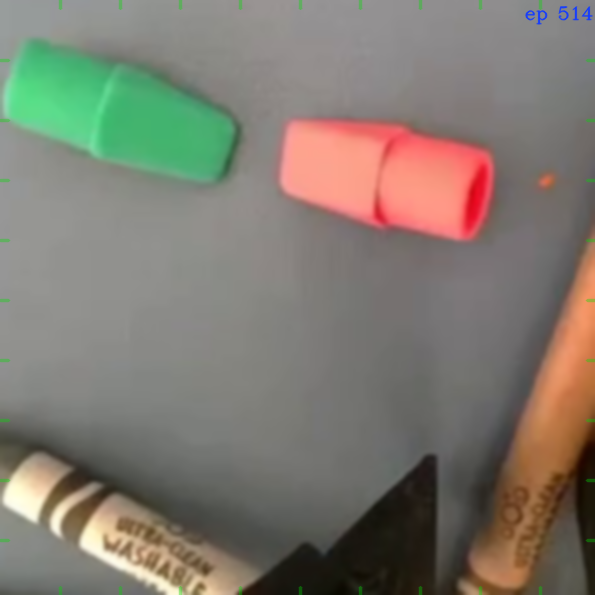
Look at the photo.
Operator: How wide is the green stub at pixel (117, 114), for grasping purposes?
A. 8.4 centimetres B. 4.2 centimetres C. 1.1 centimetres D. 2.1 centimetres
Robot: C. 1.1 centimetres
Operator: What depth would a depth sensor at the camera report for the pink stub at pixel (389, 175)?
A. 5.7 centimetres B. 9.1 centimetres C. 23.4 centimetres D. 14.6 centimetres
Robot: B. 9.1 centimetres
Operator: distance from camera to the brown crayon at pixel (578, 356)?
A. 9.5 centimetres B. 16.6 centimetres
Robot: A. 9.5 centimetres
